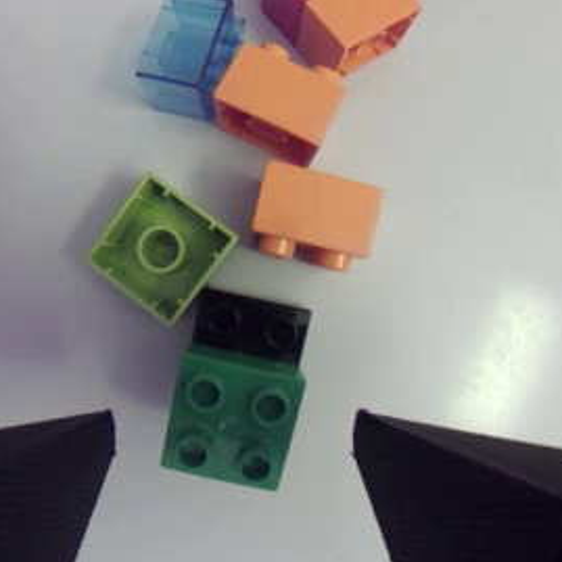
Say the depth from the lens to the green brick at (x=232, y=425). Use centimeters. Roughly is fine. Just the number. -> 11
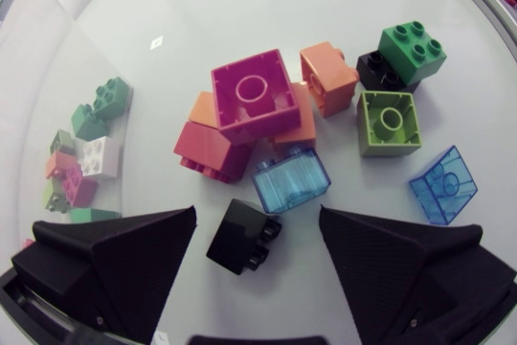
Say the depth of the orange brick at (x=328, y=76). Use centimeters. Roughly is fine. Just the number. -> 10
